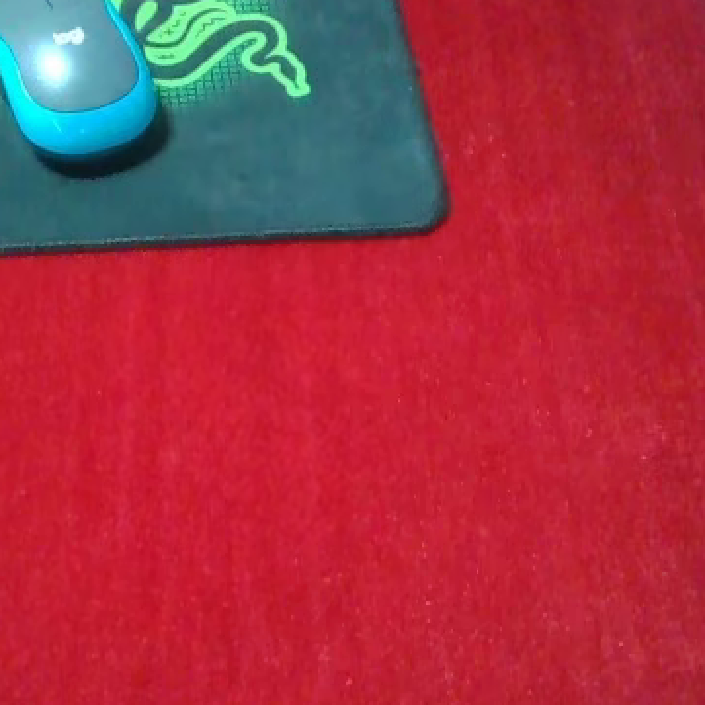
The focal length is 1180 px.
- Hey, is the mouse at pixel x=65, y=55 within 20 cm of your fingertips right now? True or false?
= false
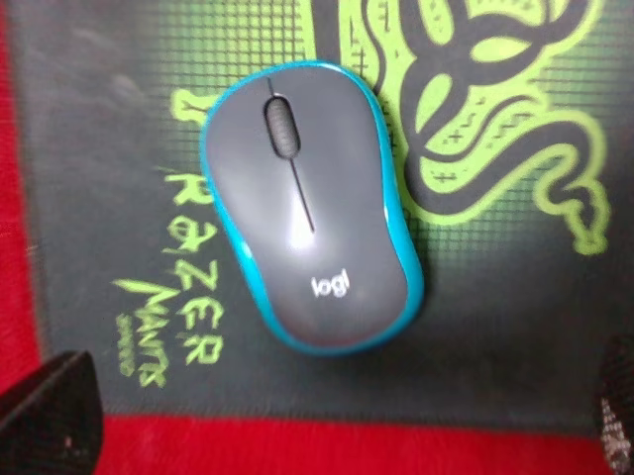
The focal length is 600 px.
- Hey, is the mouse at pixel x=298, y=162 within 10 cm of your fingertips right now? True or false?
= true
